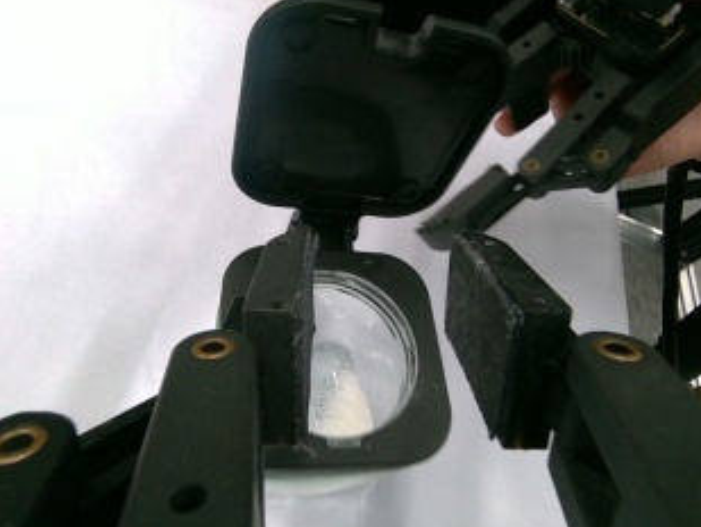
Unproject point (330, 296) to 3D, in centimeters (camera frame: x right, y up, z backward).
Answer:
(-0.7, -1.2, -17.4)

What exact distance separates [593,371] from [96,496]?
68mm

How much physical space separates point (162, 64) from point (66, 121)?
72mm

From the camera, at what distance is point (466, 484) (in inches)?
9.21

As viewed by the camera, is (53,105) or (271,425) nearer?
(271,425)

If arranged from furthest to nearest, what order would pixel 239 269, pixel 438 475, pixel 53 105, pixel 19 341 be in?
pixel 53 105
pixel 438 475
pixel 19 341
pixel 239 269

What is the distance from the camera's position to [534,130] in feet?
1.23

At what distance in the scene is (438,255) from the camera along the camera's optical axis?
29.6 cm

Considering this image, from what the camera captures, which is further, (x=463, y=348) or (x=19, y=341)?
(x=19, y=341)

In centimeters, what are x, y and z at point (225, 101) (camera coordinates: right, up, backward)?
(-7.9, 10.2, -30.6)

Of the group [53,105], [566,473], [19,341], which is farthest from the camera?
[53,105]

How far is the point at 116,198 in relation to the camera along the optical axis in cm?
25.2

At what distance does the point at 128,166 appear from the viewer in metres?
0.26

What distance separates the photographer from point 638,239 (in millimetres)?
1344

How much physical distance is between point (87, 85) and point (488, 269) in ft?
0.93

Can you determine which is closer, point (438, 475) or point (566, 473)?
point (566, 473)

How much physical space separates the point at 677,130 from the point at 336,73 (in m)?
0.13

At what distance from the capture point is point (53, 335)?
0.21 m

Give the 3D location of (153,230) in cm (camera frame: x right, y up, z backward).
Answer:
(-10.2, 1.7, -25.0)

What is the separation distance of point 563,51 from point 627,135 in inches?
1.84

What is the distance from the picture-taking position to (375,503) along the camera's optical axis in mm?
217

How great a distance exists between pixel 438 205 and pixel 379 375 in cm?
17.1

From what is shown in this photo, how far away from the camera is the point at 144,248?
24.3 centimetres
